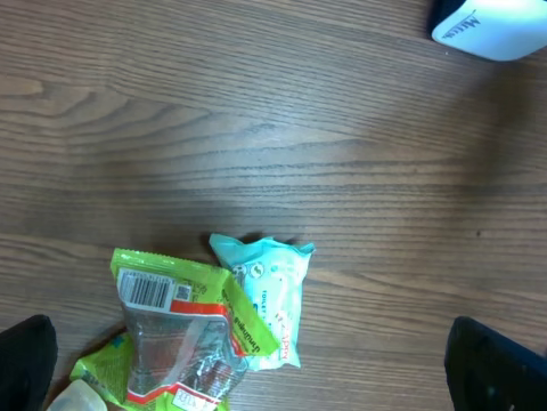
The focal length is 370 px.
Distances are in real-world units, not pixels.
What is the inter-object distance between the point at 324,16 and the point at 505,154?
0.22 metres

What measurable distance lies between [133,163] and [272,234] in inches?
5.21

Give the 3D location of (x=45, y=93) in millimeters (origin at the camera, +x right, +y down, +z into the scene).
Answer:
(-179, -88, 276)

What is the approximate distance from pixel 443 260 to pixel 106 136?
0.33 metres

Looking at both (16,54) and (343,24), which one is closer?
(16,54)

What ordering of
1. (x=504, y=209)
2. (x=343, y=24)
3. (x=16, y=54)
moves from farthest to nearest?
(x=504, y=209)
(x=343, y=24)
(x=16, y=54)

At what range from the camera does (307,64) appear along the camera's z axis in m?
0.32

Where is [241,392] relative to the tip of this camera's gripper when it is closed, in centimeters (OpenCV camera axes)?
(-2.2, 13.8, 24.3)

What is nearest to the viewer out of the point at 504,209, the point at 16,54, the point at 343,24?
the point at 16,54

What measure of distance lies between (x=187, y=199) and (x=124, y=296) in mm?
101

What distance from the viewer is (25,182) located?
0.28 metres

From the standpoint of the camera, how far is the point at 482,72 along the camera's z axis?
35.4 centimetres

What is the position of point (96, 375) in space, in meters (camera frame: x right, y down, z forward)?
(-0.143, 0.137, 0.286)

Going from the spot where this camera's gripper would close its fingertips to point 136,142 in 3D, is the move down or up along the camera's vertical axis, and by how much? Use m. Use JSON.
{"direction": "up", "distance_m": 0.086}

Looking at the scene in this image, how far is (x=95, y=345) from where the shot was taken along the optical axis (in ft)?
1.00

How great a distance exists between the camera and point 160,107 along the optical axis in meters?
0.30

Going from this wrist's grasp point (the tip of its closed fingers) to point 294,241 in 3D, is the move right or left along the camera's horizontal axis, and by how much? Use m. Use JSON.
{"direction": "right", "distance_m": 0.026}

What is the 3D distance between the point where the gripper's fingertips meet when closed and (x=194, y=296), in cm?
17.0

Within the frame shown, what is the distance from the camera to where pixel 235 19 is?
0.30 m

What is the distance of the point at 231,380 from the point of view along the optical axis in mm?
292

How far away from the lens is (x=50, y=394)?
0.976 ft

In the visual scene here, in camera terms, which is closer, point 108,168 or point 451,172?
point 108,168

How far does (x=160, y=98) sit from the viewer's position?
11.63 inches

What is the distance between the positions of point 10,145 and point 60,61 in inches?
3.04

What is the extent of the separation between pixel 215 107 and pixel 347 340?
0.800 ft

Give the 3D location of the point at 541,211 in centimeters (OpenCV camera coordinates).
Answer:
(26.4, 0.6, 38.4)

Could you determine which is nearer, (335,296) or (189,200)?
(189,200)
